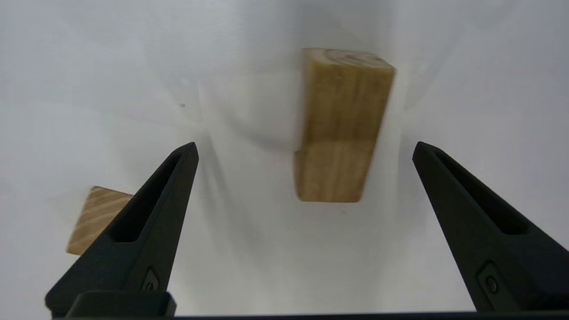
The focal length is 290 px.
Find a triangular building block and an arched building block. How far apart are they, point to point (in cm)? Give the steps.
Triangular building block: at (95, 218), depth ≈ 15.6 cm
Arched building block: at (339, 129), depth ≈ 11.0 cm
Offset in the image plane ≈ 13.3 cm
Depth offset = 15.6 - 11.0 = 4.6 cm
Distance = √(offset in the image plane² + depth offset²) = √(13.3² + 4.6²) = 14.1 cm
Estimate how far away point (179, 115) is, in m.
0.14
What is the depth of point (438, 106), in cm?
14.1
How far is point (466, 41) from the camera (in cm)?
12.5
